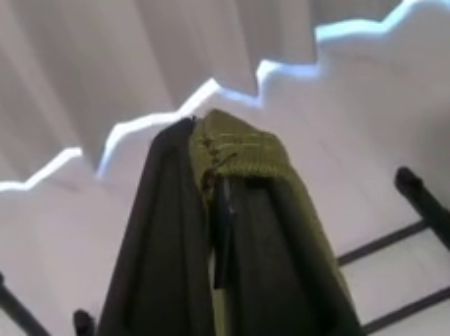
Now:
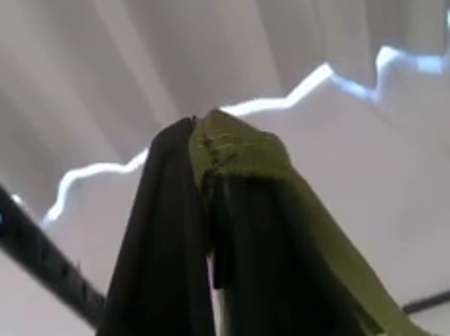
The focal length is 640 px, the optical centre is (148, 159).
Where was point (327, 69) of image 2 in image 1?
[213, 83]
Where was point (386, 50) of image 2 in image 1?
[265, 63]
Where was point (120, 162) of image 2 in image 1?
[19, 180]
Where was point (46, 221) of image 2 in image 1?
out of view
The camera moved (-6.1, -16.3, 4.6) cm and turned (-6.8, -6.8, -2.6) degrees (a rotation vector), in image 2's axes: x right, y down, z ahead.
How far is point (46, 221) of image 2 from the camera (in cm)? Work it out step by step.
In image 1: out of view, so can't triangulate
Depth ≈ 155.4 cm
